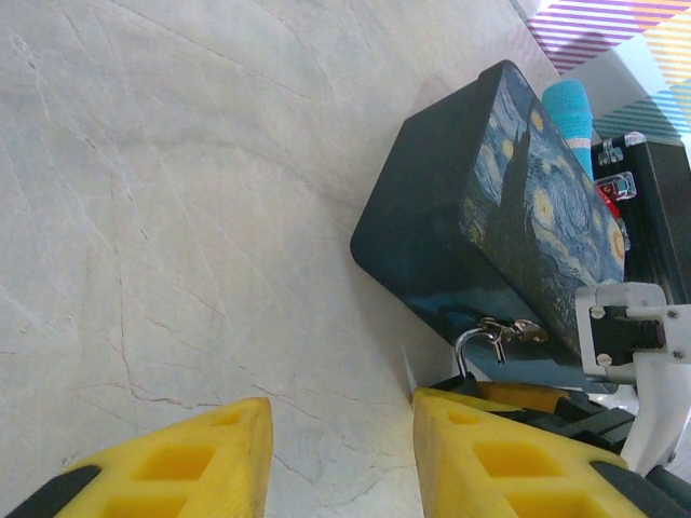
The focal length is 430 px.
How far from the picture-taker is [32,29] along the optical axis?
156 mm

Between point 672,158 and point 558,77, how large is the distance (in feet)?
0.529

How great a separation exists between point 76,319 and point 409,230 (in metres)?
0.141

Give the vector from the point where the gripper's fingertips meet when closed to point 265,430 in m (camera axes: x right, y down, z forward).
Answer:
(-0.016, -0.001, -0.007)

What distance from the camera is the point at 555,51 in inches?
19.62

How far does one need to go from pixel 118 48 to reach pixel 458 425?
0.191m

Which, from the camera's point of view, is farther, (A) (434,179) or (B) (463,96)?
(B) (463,96)

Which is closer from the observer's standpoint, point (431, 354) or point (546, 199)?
point (546, 199)

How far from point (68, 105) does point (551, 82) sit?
0.488m

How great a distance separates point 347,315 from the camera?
0.743ft

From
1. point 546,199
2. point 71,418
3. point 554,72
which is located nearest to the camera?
point 71,418

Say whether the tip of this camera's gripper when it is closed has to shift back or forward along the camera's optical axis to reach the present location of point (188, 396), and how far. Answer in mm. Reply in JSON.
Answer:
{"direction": "forward", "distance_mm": 75}

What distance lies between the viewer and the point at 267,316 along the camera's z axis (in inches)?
7.73

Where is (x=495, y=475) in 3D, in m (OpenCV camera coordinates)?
(0.025, 0.035, 0.068)

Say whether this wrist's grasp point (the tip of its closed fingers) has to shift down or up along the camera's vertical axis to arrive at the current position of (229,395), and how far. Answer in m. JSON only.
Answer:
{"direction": "down", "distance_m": 0.022}

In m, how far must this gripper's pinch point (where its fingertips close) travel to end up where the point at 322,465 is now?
0.125

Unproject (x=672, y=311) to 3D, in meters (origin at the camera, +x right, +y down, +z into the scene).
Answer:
(0.126, 0.019, 0.159)

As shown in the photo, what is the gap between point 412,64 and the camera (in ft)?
1.008

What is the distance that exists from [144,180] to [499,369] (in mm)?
229

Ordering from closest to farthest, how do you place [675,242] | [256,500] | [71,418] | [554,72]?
[256,500], [71,418], [675,242], [554,72]

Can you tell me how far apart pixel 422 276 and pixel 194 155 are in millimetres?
125

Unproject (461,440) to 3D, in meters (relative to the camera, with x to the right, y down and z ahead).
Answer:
(0.020, 0.030, 0.069)

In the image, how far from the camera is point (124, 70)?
0.175m

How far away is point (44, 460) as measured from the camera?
0.136 metres

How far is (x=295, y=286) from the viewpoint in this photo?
0.686 ft

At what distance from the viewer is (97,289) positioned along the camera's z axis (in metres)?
0.154
